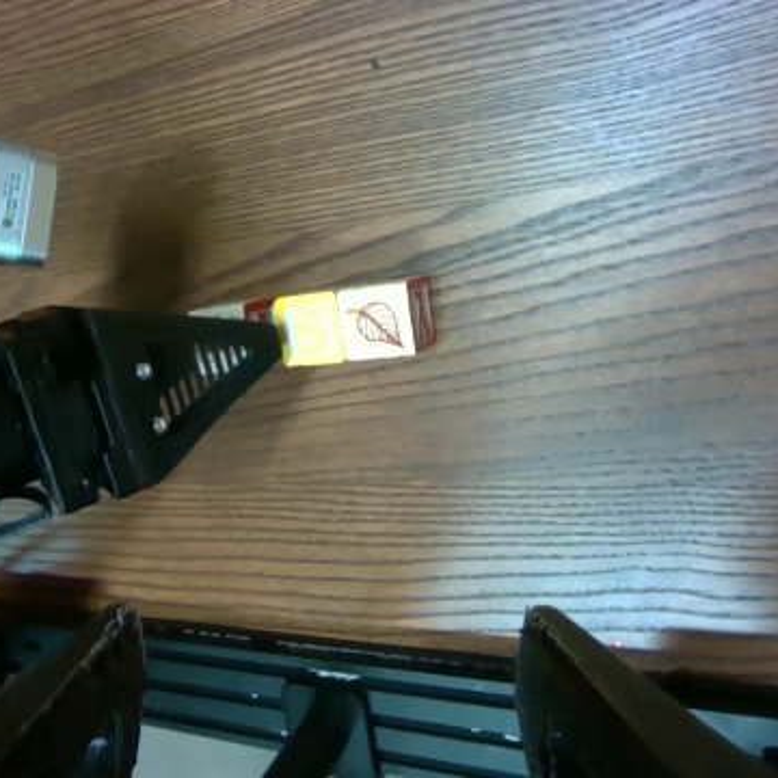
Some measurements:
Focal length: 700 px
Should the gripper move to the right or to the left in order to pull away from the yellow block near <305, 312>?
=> right
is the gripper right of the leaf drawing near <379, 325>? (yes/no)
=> no
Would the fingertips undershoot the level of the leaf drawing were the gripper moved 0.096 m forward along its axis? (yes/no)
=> yes
